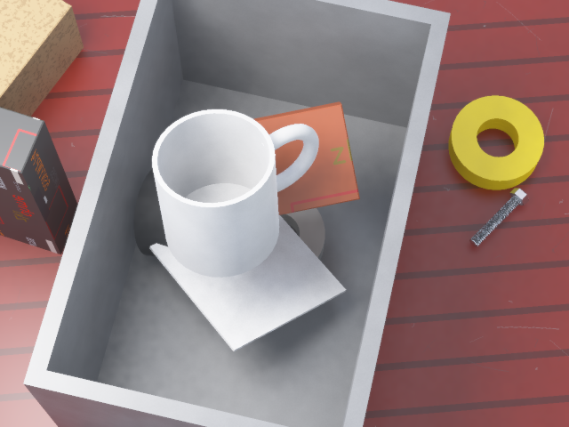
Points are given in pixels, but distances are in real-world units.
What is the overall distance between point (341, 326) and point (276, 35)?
217mm

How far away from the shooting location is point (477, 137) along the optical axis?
101.8cm

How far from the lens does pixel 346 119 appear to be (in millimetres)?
1019

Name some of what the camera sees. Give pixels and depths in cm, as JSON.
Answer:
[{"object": "bolt", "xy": [500, 215], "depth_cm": 98.6}]

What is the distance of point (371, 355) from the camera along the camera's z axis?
2.571 feet

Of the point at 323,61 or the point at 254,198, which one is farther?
the point at 323,61

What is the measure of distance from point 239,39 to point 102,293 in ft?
0.68

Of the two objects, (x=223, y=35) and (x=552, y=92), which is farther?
(x=552, y=92)

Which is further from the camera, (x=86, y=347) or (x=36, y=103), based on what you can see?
(x=36, y=103)

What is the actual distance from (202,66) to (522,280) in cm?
28.9

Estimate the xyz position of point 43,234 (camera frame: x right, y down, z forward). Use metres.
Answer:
(-0.173, 0.015, 0.946)

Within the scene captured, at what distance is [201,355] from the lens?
37.56 inches

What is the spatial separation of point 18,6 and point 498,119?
0.37m

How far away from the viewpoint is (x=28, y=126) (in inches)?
33.03

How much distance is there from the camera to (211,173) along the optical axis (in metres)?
0.86

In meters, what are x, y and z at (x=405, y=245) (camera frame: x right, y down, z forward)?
(0.091, 0.024, 0.987)

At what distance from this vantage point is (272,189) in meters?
0.80

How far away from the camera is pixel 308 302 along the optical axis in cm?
91.9
